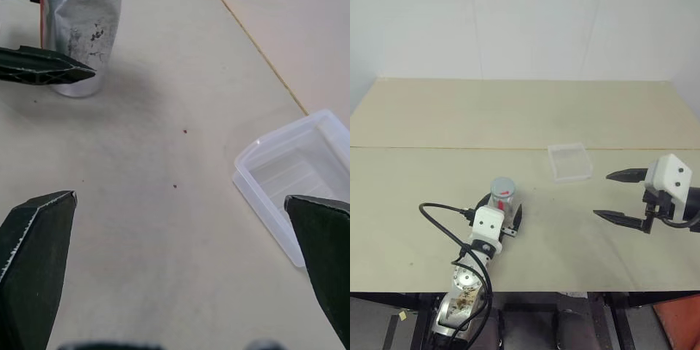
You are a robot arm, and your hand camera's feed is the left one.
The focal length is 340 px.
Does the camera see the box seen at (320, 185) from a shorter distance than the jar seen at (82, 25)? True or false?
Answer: False.
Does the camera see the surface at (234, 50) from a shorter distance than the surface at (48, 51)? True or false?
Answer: False.
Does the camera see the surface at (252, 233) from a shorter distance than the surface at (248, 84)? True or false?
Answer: True.
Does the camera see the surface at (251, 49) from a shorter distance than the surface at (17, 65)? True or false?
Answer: False.
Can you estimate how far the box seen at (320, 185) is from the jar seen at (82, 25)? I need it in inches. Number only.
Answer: 9.0
